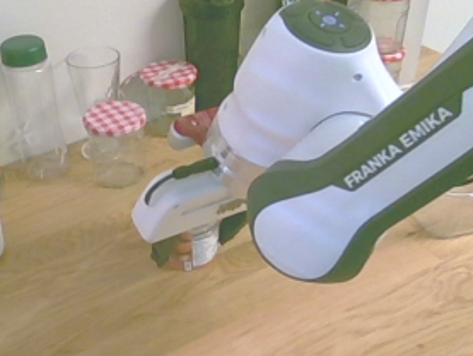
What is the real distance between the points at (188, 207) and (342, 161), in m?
0.228
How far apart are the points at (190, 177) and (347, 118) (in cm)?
15.1
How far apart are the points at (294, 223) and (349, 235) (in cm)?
3.7
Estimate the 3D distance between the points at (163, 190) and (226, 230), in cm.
20.0
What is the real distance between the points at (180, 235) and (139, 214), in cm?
7.1
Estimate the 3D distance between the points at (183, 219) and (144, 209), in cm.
4.0
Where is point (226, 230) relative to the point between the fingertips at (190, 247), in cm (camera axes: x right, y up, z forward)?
4.1, 2.0, 0.1
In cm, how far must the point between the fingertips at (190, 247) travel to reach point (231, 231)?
5.0
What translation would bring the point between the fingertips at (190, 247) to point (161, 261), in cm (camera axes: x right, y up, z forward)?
-3.3, -1.3, -3.7
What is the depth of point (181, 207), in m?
0.610
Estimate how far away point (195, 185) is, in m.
0.608
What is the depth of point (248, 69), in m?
0.532
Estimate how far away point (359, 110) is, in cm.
50.7
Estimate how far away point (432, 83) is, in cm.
36.8
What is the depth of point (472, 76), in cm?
35.4
